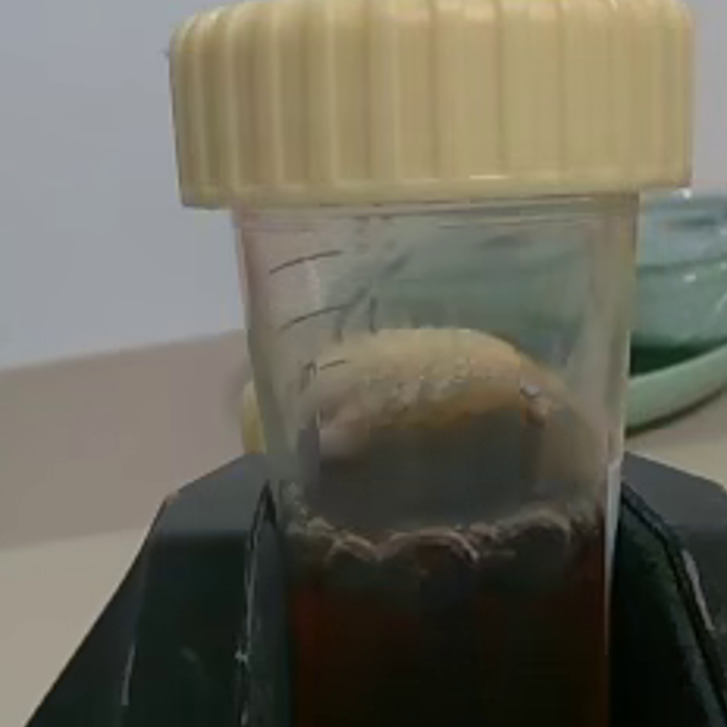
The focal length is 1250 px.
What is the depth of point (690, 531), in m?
0.078
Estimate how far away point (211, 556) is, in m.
0.079
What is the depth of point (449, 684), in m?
0.077
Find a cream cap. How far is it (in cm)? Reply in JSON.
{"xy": [502, 89], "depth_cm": 6.6}
